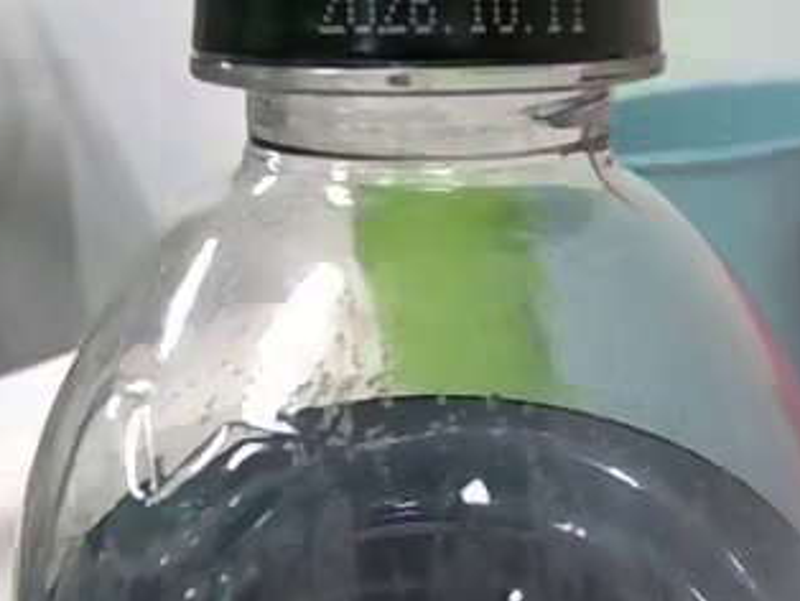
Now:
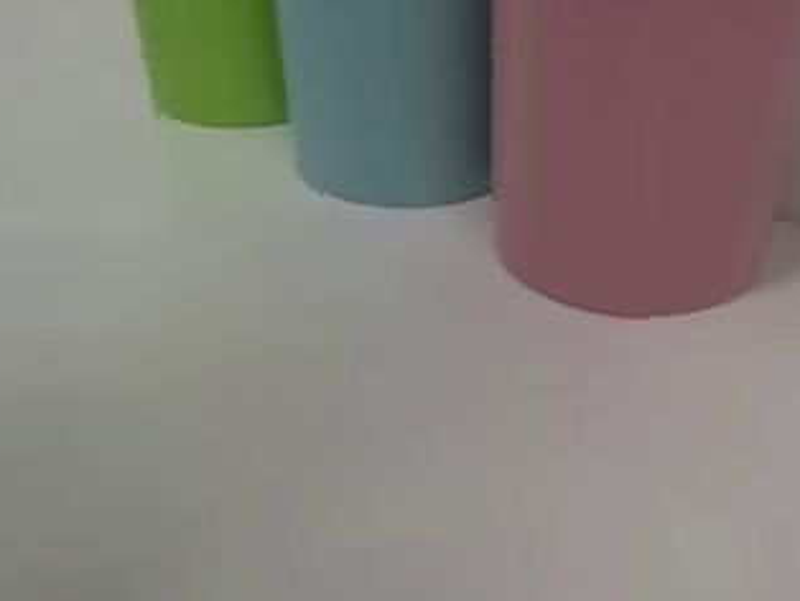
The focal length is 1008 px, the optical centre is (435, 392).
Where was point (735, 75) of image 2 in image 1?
out of view
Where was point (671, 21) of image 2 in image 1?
out of view
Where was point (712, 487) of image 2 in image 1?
out of view
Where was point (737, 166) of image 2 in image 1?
out of view
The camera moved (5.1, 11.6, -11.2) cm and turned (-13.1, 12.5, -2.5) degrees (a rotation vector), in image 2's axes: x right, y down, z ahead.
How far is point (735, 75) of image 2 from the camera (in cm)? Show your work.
Same point in image 1: out of view, so can't triangulate
Depth by eye ≈ 43.7 cm
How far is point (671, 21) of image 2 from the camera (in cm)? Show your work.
Same point in image 1: out of view, so can't triangulate
Depth by eye ≈ 42.0 cm
